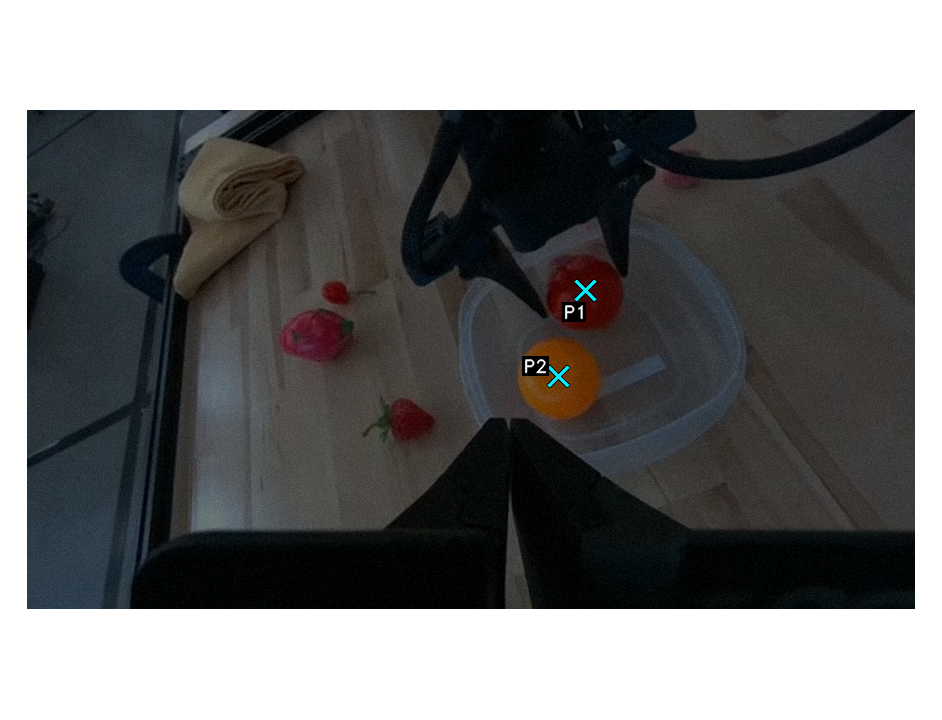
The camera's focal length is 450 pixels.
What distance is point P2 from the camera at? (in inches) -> about 11.1 inches
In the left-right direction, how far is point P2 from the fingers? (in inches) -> right by 1.7 inches
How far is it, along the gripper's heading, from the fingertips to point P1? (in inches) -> about 8.0 inches
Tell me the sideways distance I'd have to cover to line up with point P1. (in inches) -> right by 2.5 inches
